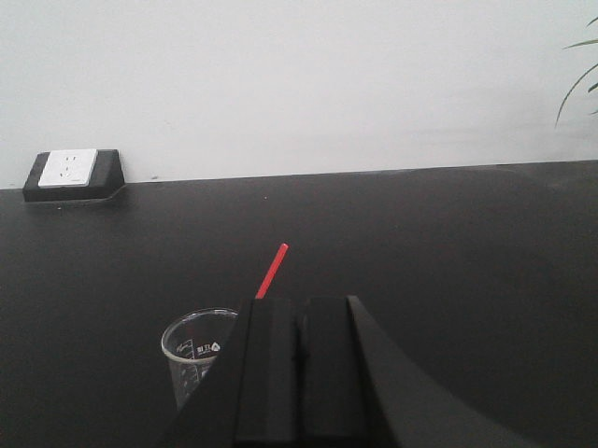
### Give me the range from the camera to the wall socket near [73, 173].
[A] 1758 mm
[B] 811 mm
B

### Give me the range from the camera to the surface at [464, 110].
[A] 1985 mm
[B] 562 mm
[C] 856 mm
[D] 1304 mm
C

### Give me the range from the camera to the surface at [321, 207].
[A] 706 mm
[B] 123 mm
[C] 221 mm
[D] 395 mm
A

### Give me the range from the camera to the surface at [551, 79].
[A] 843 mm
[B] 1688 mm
A

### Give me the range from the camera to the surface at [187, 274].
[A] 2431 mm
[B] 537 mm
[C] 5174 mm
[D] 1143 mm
B

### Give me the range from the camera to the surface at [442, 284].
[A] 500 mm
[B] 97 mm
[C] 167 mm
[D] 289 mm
A

